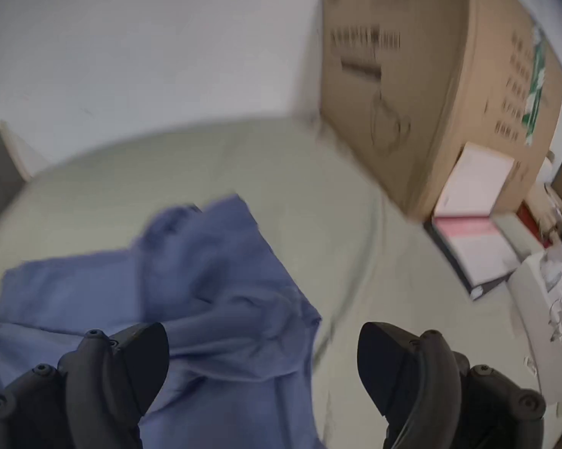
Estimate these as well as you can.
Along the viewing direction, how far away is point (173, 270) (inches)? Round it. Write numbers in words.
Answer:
Ten inches.
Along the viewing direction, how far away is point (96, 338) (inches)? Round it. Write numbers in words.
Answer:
Two inches.
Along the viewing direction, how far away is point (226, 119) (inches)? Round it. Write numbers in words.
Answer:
Twenty-eight inches.
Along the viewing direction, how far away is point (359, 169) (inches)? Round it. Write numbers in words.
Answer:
Eighteen inches.
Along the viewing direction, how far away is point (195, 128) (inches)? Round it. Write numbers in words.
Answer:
Twenty-five inches.
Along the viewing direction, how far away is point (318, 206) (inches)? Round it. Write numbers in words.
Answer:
Fourteen inches.
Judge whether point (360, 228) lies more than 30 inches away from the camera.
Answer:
No.
